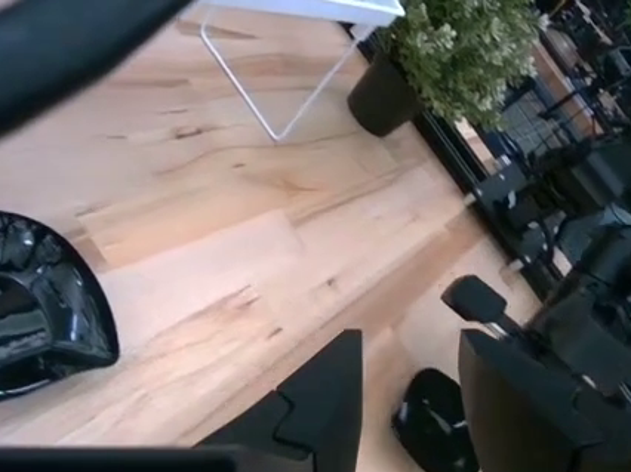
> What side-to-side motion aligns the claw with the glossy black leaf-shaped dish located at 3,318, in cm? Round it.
18 centimeters left
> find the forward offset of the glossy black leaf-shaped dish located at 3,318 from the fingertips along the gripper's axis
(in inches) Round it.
4 inches
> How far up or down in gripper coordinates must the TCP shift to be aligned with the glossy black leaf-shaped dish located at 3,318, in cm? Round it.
4 centimeters down
